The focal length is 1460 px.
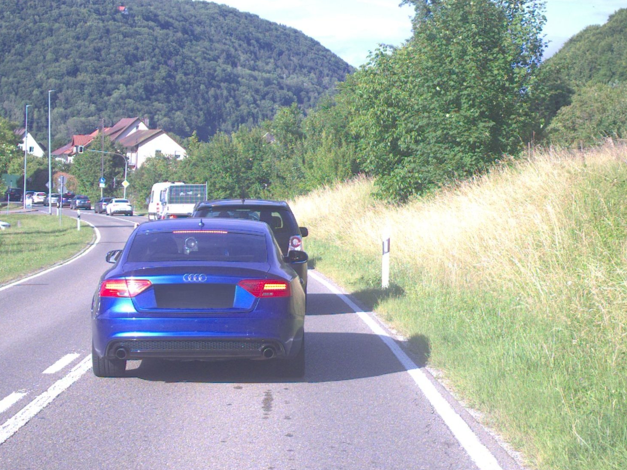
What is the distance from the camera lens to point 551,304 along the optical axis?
17268 mm

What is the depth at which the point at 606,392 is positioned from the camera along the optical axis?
1032 centimetres

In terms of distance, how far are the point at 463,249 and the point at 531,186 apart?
10900 mm

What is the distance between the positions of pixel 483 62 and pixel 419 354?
3004cm

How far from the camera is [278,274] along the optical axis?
11.8 metres

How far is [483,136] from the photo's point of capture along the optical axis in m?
45.5

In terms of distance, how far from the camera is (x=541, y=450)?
887 centimetres

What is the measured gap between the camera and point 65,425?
398 inches

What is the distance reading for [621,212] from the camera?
26511 millimetres

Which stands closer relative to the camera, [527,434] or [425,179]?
[527,434]

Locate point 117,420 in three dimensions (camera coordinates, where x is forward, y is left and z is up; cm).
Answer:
(1032, 138, -129)

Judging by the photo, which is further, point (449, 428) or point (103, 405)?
point (103, 405)

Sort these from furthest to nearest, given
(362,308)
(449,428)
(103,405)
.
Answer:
(362,308) > (103,405) > (449,428)

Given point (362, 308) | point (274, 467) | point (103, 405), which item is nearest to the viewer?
point (274, 467)

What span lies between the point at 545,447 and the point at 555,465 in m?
0.62

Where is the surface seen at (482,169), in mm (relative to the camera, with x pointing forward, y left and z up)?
(45914, -5317, 2029)

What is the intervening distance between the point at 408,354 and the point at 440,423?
4901 millimetres

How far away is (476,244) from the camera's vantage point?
91.5 ft

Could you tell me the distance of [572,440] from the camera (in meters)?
8.87

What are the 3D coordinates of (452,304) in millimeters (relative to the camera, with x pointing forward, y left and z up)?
(18602, -1765, -871)

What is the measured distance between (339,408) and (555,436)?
7.81 ft

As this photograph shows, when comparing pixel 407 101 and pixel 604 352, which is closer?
pixel 604 352

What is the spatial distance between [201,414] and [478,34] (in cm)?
3637
